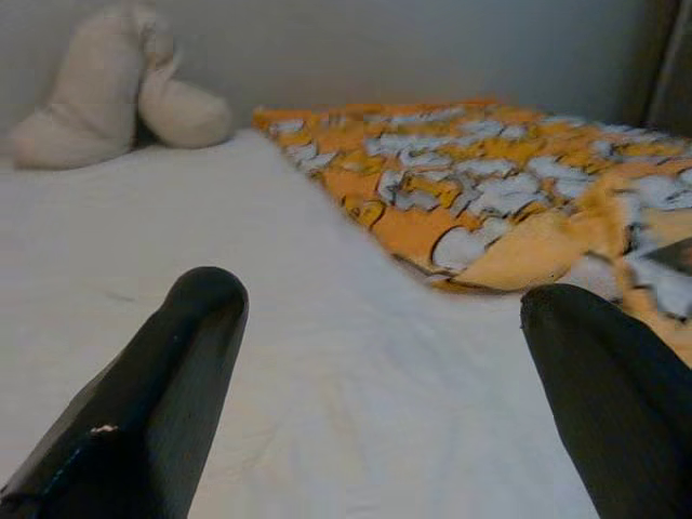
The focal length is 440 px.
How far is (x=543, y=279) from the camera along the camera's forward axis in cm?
44.4

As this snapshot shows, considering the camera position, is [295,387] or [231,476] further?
[295,387]

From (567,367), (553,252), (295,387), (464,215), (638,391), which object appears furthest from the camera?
(464,215)

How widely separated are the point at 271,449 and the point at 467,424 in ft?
0.458

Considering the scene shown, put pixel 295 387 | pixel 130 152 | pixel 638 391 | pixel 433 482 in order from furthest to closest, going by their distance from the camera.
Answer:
1. pixel 130 152
2. pixel 295 387
3. pixel 433 482
4. pixel 638 391

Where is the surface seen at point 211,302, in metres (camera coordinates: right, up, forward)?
(-0.027, -0.008, 0.084)

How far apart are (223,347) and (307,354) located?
30.1 cm

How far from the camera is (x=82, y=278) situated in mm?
502

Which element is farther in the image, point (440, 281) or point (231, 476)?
point (440, 281)

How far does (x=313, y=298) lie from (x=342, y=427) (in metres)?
0.174

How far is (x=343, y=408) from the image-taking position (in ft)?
1.078

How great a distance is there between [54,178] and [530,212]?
849mm

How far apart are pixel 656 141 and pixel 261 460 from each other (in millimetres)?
1052

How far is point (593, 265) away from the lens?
426 millimetres

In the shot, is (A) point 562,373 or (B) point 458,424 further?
(B) point 458,424

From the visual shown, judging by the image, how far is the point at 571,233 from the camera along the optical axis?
464 mm

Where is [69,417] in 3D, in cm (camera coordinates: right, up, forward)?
(-3.9, -2.2, 6.0)

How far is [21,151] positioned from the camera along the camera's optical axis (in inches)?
34.19

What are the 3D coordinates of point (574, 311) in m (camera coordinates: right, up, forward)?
(0.044, -0.010, 0.085)

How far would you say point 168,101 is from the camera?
37.59 inches

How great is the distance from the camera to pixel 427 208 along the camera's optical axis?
2.048 ft

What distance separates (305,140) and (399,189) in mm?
372

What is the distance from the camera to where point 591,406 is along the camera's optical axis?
7.8 centimetres
